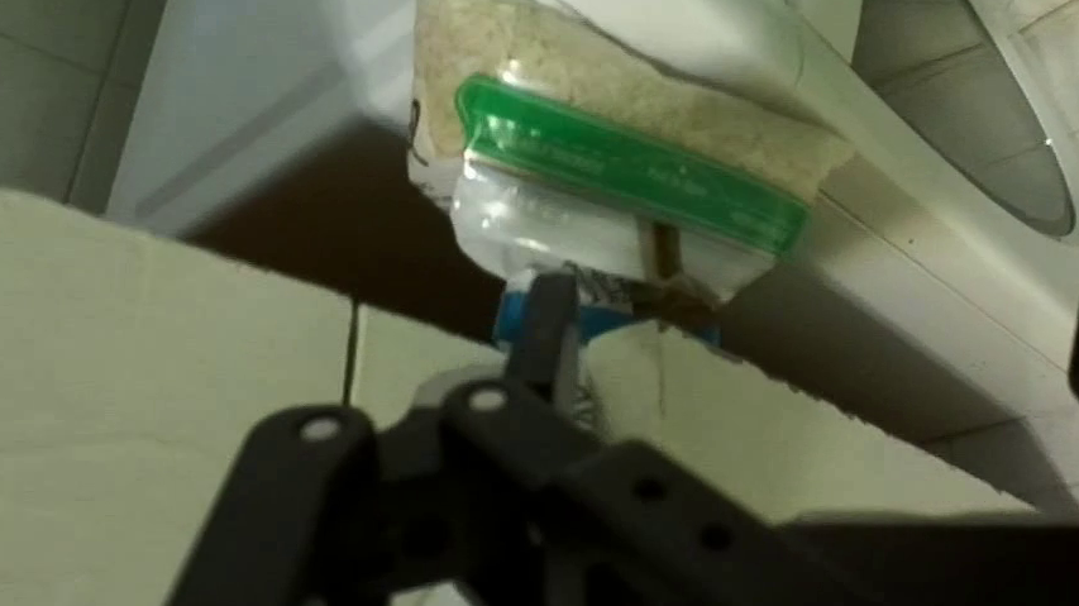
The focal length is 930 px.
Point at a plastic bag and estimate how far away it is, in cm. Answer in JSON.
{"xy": [598, 167], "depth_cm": 23.8}
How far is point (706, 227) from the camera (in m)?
0.26
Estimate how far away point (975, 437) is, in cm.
59.6
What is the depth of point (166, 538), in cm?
16.0
